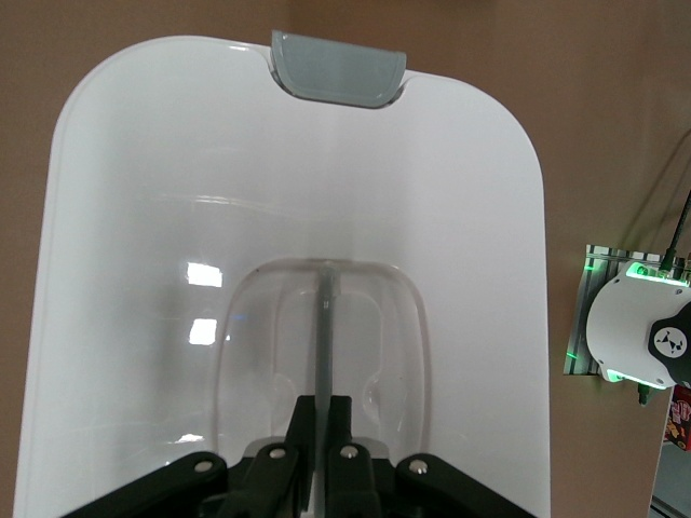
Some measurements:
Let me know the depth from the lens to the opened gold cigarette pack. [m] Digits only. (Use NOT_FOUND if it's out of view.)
NOT_FOUND
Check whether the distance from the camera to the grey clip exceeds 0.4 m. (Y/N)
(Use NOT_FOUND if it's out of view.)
N
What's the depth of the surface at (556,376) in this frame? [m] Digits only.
0.608
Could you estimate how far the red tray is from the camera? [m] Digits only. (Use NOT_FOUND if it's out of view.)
NOT_FOUND
